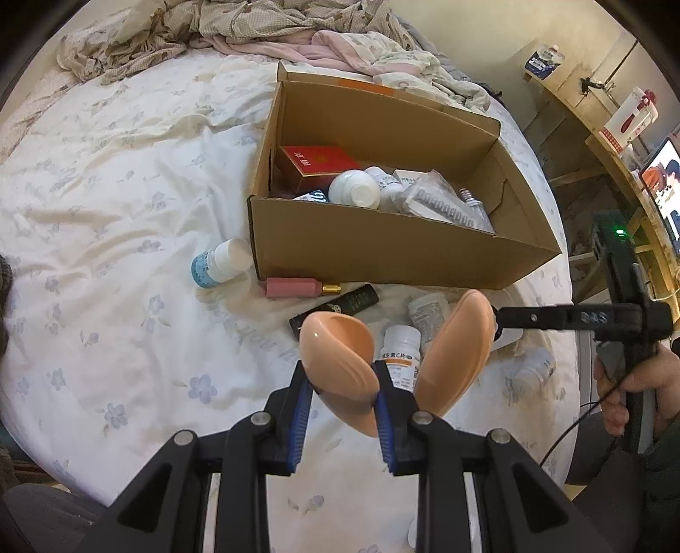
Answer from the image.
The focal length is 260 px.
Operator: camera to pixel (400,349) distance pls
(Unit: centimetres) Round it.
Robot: 21
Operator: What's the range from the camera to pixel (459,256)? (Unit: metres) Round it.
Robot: 0.20
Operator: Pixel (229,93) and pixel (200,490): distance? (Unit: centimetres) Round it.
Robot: 52
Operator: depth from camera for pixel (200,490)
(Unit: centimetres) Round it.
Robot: 5
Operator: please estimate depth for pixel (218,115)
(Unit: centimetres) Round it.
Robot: 29
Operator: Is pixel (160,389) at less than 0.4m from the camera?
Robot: Yes
